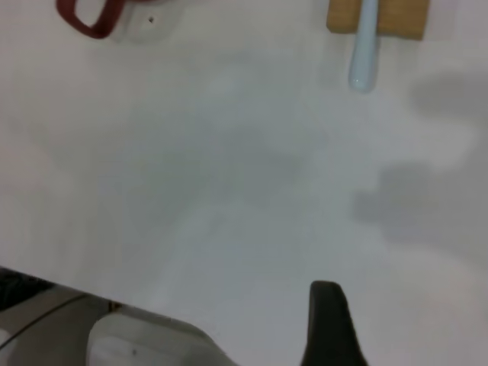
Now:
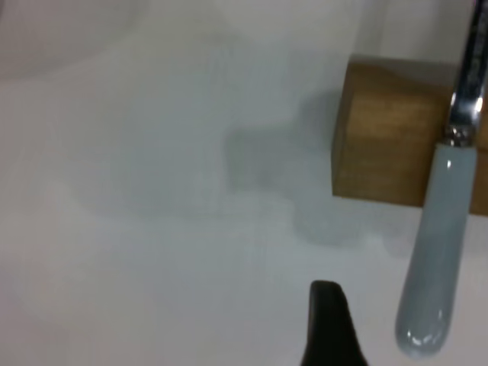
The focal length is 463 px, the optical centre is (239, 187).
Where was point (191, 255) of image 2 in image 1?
[257, 110]
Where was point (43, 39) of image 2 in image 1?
out of view
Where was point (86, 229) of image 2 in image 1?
[204, 96]
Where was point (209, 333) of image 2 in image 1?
[260, 166]
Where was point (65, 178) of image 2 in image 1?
[200, 64]
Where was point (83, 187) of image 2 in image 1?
[208, 70]
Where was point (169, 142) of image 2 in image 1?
[256, 42]
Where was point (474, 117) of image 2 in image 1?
out of view
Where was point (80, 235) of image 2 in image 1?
[200, 99]
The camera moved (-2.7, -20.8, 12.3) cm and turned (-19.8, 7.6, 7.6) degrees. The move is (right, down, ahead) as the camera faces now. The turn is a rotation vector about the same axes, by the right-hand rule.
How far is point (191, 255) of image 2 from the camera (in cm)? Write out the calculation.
In image 1: (257, 110)
Lens distortion: small
With the camera's turn undone = (257, 110) rotated by (19.8, -7.6, -7.6) degrees = (170, -71)
Parallax in y = -71 − 255 = -326 px
Pixels from centre = -71 − 187 = -258 px
Depth = (focal length × move down − pixels from centre × move ahead) ÷ parallax = (463 × (-20.8) − (-258) × 12.3) ÷ (-326) = (-9630.4 − (-3173.4)) ÷ (-326) = -6457 ÷ (-326) = 19.8 cm
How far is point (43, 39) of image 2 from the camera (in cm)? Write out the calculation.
In image 1: out of view, so can't triangulate
Depth ≈ 16.6 cm
